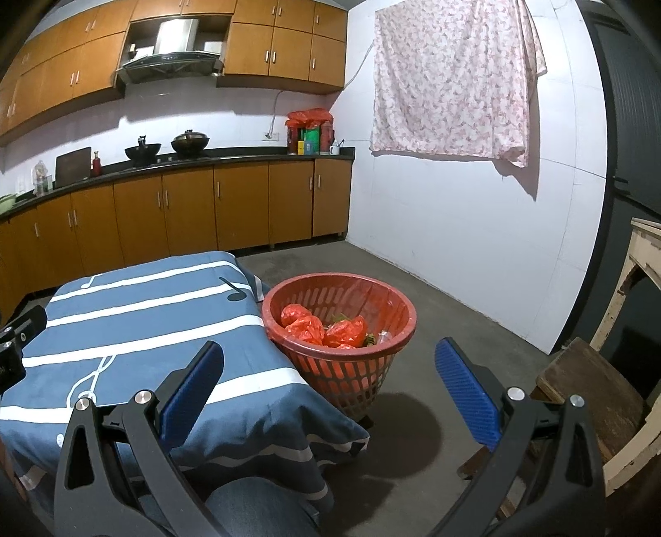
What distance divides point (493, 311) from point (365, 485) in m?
1.14

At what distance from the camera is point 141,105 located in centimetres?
134.1

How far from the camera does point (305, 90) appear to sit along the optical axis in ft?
6.55

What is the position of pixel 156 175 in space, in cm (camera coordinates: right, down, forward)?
(-114.3, -61.4, 130.0)

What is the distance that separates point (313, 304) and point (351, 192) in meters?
1.75

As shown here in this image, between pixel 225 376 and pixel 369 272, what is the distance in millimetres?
1541

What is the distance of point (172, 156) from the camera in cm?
149.9

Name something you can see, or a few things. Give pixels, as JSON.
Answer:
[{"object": "worn wooden stool", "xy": [586, 384]}, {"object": "red plastic basket", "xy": [388, 359]}]

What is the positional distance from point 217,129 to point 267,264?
1299 millimetres

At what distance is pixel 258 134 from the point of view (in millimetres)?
2029

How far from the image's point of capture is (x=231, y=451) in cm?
21.2

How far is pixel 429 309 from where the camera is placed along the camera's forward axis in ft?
4.38

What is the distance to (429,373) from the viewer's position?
89.8cm

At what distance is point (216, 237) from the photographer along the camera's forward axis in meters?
1.70

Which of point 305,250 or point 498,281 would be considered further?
point 305,250

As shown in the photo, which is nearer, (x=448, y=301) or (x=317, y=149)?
(x=448, y=301)

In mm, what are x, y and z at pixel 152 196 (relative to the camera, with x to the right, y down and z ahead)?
(-1180, -478, 1338)

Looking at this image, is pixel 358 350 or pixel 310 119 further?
pixel 310 119
